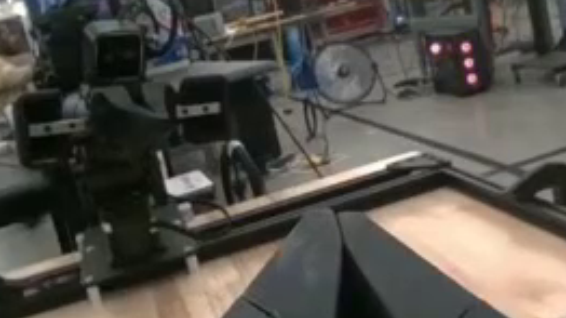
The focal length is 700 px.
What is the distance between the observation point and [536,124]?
3.982 meters

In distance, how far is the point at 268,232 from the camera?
79.6 centimetres

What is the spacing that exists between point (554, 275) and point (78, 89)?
1.439 feet

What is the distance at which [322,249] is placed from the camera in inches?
3.59

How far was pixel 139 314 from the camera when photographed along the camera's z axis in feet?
2.231

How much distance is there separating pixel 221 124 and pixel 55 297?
0.273m

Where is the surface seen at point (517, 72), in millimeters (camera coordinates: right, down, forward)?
(1598, -596, 4795)

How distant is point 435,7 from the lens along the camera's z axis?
16.167ft

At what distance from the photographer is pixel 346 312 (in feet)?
0.294

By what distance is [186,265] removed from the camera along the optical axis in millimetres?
762

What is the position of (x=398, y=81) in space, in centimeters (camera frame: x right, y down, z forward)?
(82.0, -56.0, 500.2)

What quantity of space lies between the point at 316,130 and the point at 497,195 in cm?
383.8

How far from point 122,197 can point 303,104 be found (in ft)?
13.153

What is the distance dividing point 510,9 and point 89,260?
4522 millimetres

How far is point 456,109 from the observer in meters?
4.670

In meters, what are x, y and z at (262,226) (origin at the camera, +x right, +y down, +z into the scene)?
(-0.024, 0.075, 0.805)

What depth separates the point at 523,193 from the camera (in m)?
0.692
